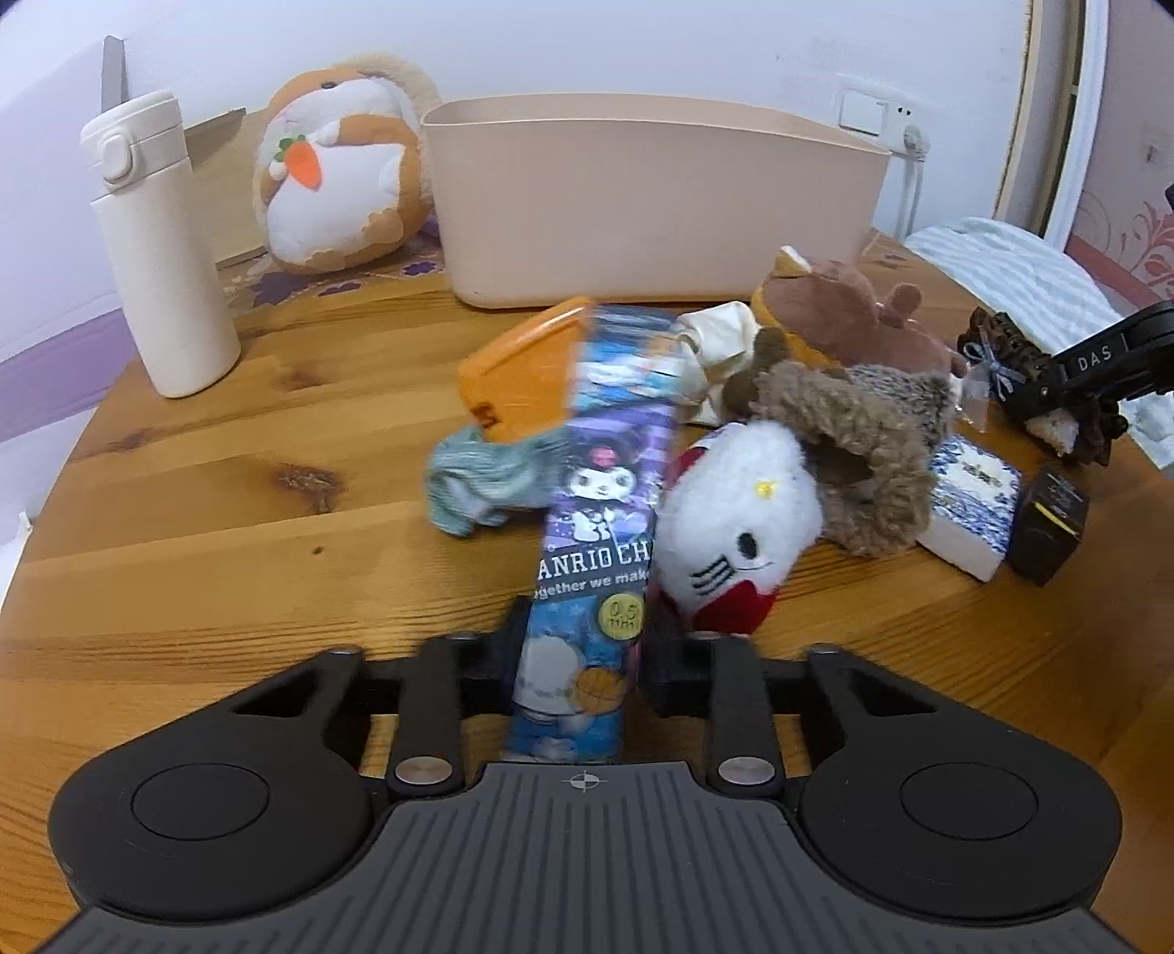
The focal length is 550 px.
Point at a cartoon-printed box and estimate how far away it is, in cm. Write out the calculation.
Pixel: (601, 521)
Endpoints: (546, 526), (651, 546)
Size in the image = √((651 - 546)² + (546 - 526)²) = 107 px
Real size ≈ 2.1 cm
Distance = focal length · real size / size in the image = 550 · 2.1 / 107 = 10.8 cm
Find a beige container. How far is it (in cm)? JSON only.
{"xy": [609, 197], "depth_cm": 26.3}
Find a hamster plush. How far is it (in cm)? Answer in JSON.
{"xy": [340, 177], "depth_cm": 30.7}
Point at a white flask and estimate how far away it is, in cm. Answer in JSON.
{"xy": [177, 319], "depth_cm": 23.4}
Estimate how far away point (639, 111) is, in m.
0.392
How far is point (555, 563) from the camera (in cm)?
10.7
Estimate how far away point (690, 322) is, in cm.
20.9
